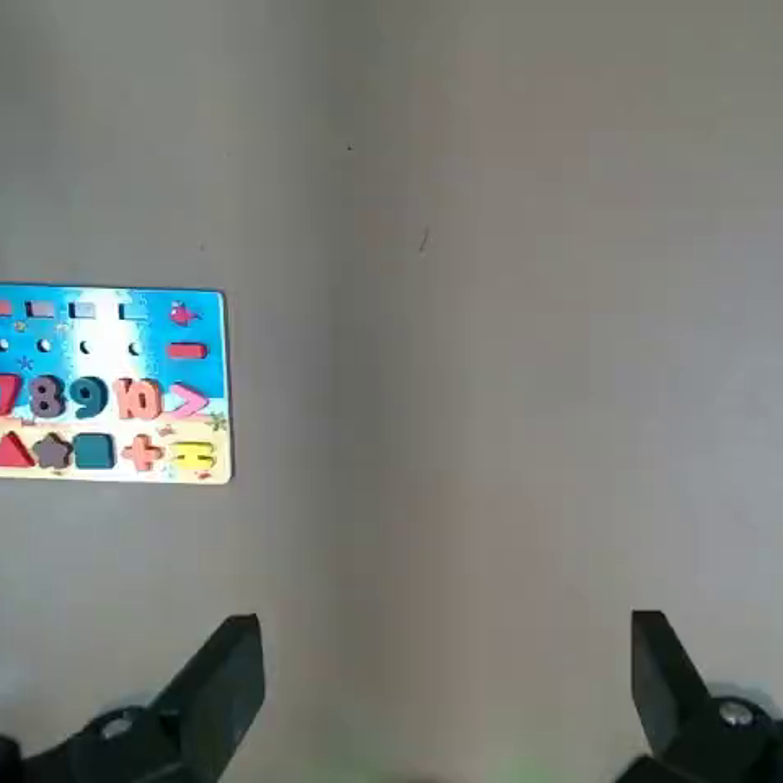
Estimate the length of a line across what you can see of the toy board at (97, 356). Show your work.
True span ≈ 17.8 cm
Endpoints: (93, 478), (100, 288)
Apparent span = √((100 − 93)² + (478 − 288)²) = 190 px
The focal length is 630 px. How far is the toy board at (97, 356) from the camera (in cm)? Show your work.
Depth = focal length × true span ÷ apparent span = 630 × 17.8 ÷ 190 = 59.0 cm
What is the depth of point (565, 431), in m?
0.572
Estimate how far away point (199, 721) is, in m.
0.110
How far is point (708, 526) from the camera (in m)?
0.586
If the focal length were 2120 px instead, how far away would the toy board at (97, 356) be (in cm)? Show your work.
Depth = focal length × true span ÷ apparent span = 2120 × 17.8 ÷ 190 = 198.6 cm
